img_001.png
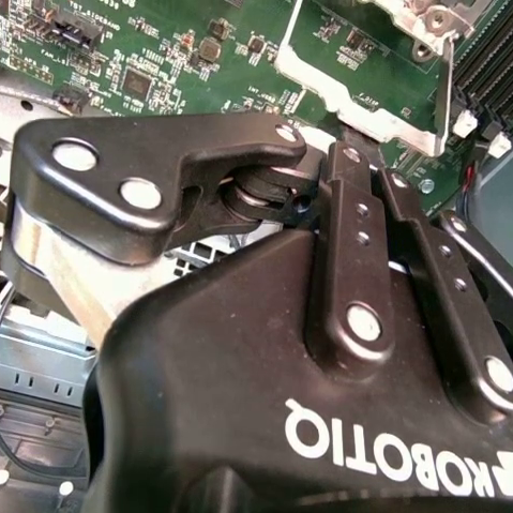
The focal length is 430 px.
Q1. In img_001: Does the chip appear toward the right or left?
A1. left

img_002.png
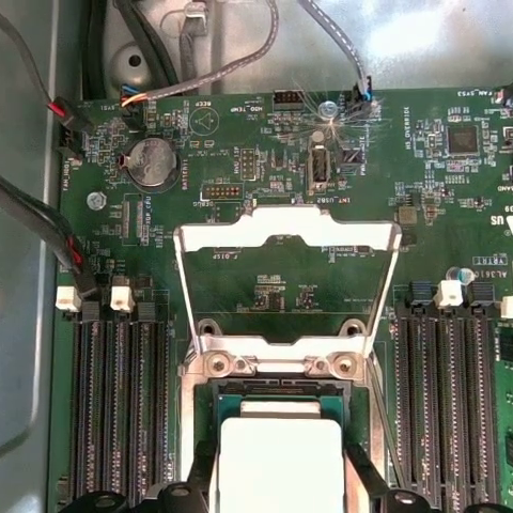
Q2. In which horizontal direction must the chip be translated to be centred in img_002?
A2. left

